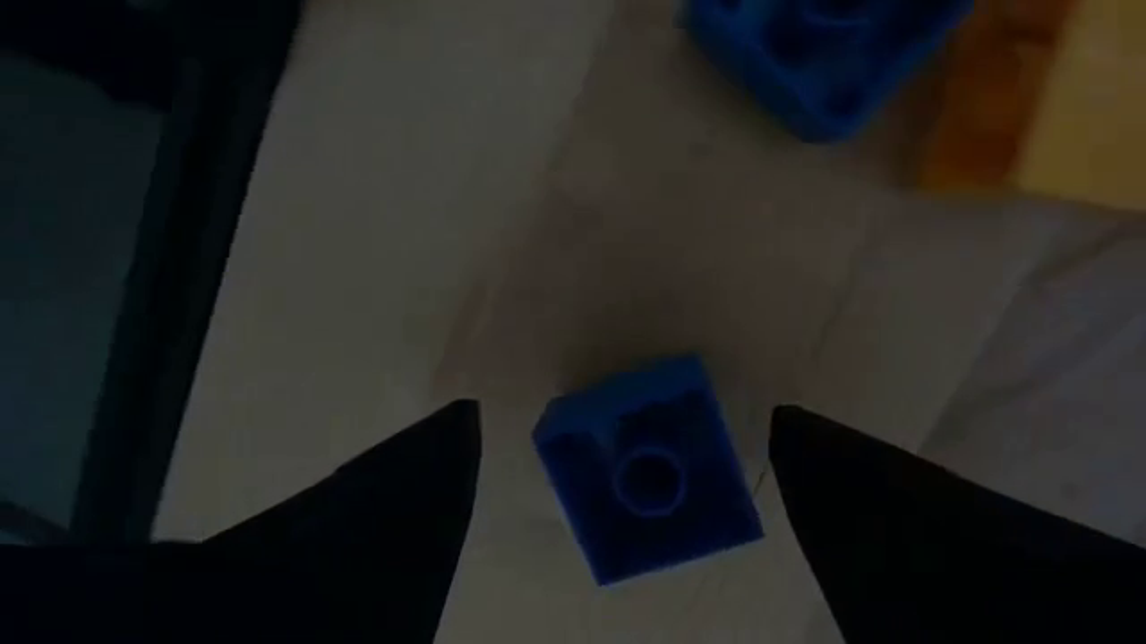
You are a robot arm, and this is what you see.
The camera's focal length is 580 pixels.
Q: What gripper opening do I need for the small blue block at (631, 437)? In centimetres, please.
A: 3.2 cm
Q: What is the depth value of the small blue block at (631, 437)? In centimetres, please.
A: 10.1 cm
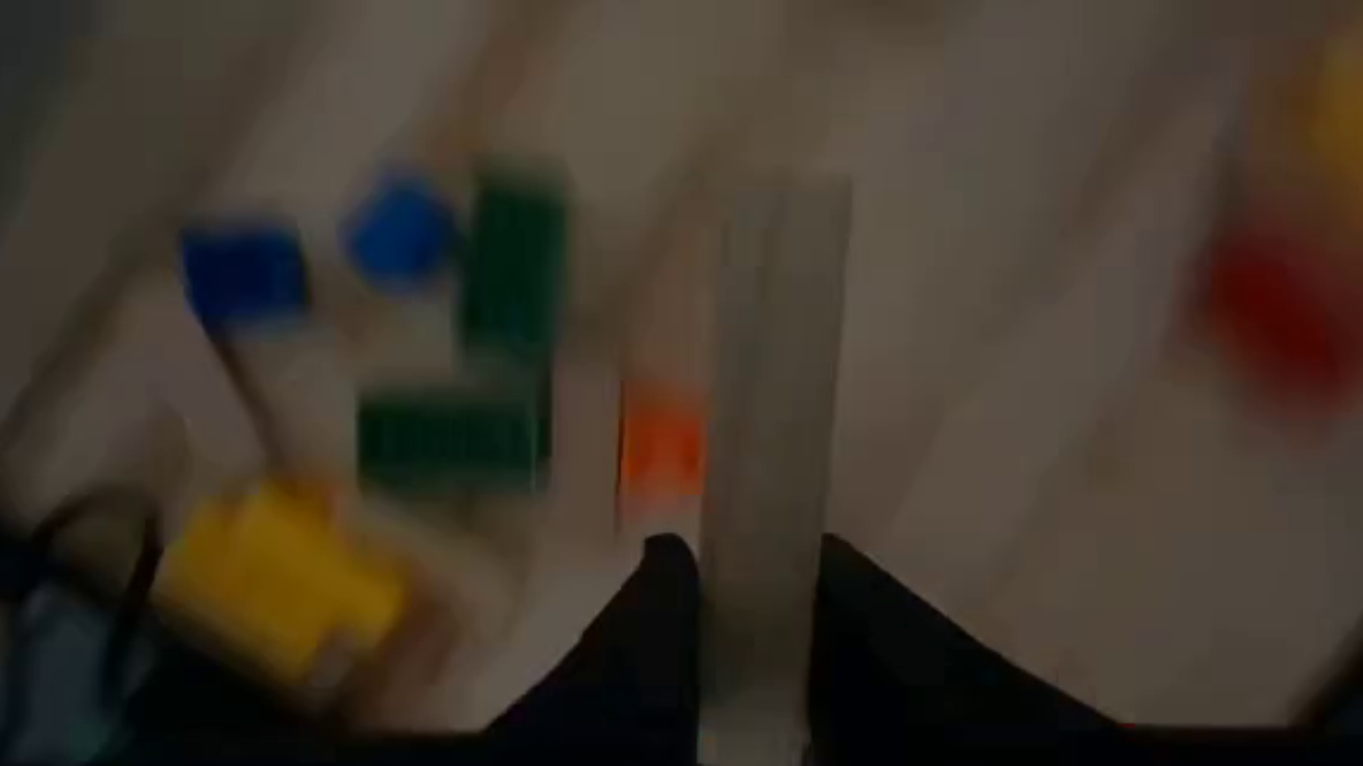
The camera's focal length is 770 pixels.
Q: What gripper opening do I need for the green block at (517, 246)? In centimetres, please.
A: 3.2 cm
Q: What is the depth value of the green block at (517, 246)? In centimetres, please.
A: 26.5 cm
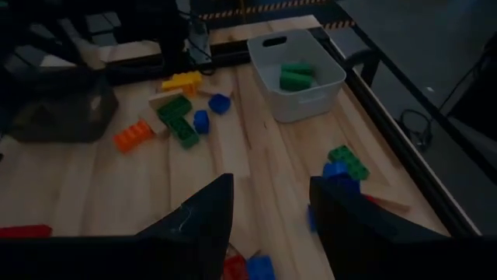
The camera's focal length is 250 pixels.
Q: What is the depth value of the small blue brick at (334, 169)? In centimetres, please.
A: 38.7 cm
